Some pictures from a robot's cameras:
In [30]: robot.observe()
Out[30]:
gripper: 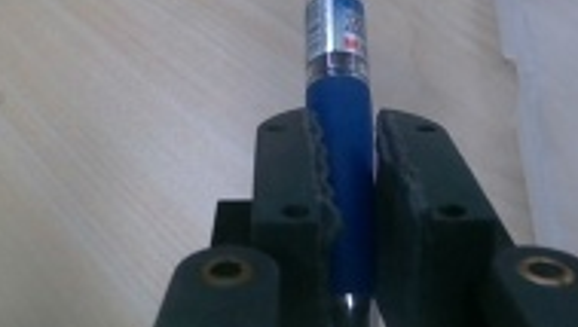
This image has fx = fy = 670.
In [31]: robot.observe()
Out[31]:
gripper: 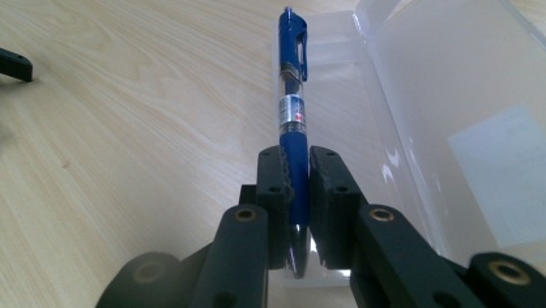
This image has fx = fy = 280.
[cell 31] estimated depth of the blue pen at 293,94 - 0.122 metres
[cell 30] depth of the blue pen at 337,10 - 0.116 metres
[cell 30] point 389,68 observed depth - 0.194 metres
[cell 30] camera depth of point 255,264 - 0.071 metres
